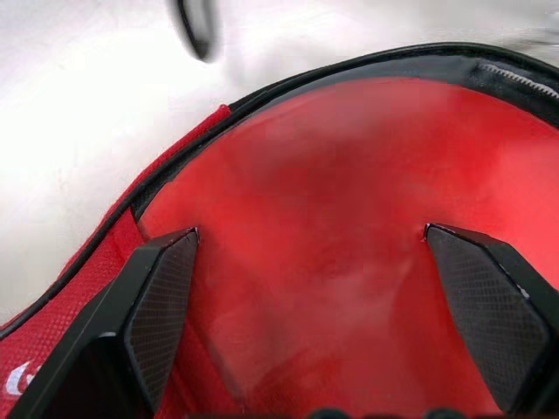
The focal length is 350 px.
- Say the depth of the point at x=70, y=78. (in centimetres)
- 16.5 cm
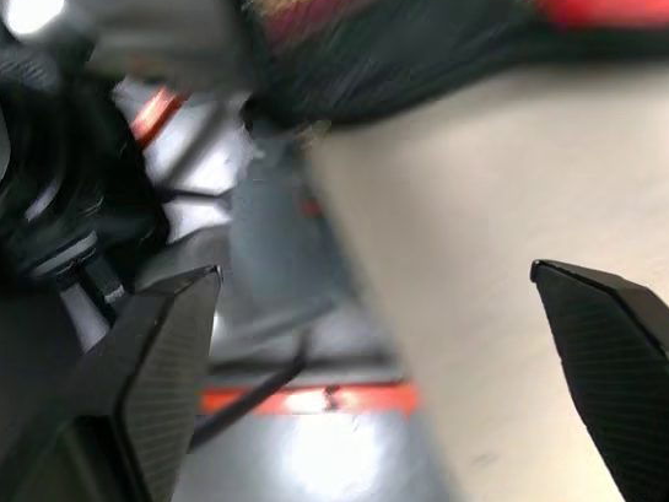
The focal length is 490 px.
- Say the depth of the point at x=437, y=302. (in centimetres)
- 20.5 cm
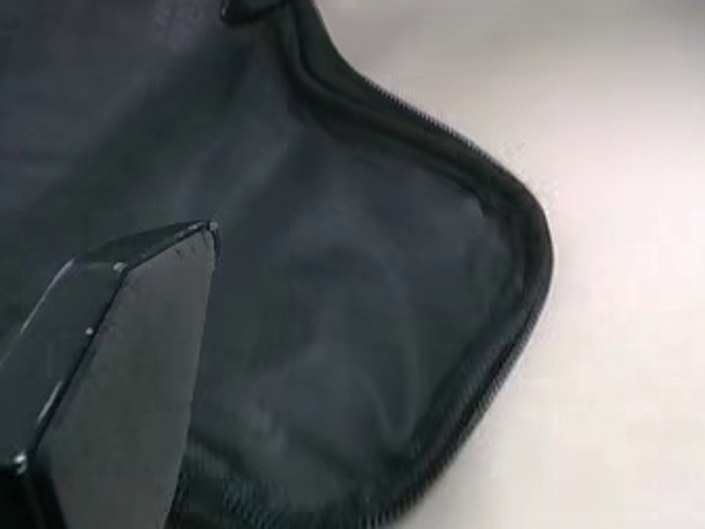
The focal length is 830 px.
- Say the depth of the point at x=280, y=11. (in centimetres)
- 27.5 cm
